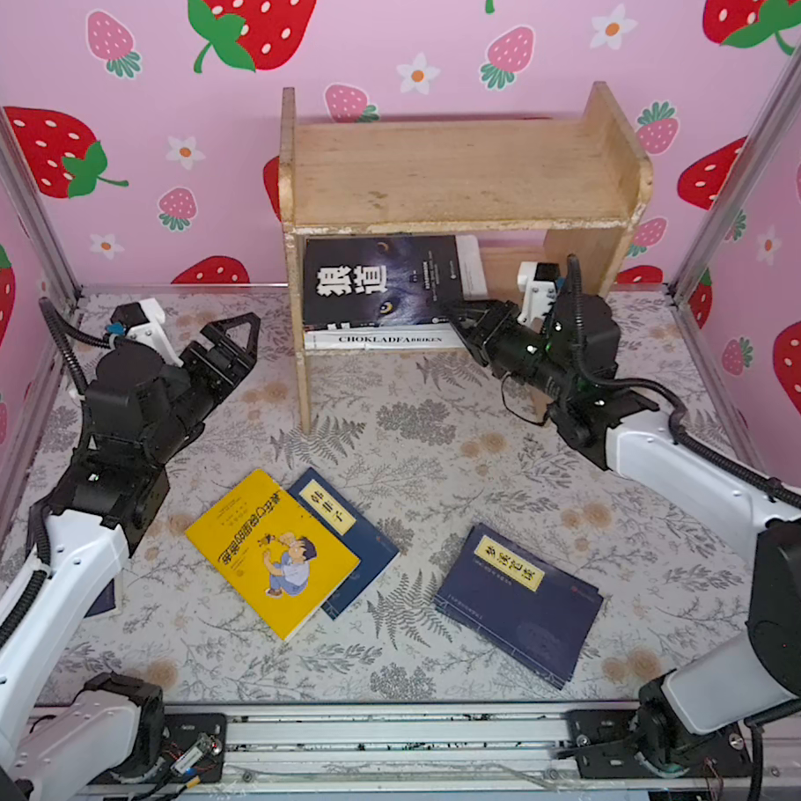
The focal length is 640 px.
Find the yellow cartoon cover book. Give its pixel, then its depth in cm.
(260, 540), 90.3 cm
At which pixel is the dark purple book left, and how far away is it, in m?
(108, 599), 0.848 m
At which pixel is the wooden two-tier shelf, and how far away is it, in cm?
(582, 183), 75.5 cm
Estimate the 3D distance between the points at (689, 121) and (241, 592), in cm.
98.7
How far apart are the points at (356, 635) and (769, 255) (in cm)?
87.3
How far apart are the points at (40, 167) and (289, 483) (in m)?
0.671
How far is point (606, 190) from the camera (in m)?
0.756
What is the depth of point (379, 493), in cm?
97.3
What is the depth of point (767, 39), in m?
0.921
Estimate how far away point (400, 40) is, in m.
0.927
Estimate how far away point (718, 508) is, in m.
0.522
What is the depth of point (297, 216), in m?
0.712
